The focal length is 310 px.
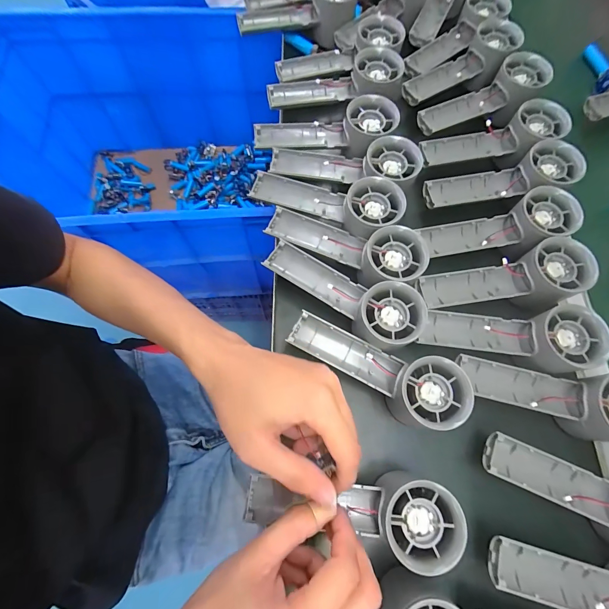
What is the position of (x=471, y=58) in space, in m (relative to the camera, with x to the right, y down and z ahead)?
(0.217, -0.317, 0.414)

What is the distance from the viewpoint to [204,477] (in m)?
0.372

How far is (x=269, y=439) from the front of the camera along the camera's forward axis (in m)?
0.195

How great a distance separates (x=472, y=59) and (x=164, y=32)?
0.570m

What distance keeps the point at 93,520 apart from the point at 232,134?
88.0cm

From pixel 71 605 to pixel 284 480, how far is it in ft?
0.995

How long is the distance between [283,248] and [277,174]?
0.087 m

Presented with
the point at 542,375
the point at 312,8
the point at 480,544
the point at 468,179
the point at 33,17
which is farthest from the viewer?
the point at 33,17

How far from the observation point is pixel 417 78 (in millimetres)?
405

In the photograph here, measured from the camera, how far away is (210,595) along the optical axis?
17.3 centimetres

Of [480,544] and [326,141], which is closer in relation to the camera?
[480,544]

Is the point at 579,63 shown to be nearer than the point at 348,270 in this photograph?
No

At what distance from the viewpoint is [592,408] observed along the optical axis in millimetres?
251

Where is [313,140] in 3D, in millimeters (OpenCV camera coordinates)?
(12, -188, 367)

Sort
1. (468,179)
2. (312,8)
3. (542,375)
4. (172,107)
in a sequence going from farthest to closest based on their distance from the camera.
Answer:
(172,107), (312,8), (468,179), (542,375)

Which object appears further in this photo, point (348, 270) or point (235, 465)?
point (235, 465)

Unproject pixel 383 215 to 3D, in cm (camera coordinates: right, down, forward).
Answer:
(7.9, -8.7, 31.0)

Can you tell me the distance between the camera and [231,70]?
2.297 feet

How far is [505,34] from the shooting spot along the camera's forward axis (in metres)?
0.400

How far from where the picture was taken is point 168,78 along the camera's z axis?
72.6 centimetres

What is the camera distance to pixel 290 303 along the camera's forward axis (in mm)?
325

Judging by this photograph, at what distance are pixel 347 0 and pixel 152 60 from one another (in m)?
0.484

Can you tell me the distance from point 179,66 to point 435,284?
742mm
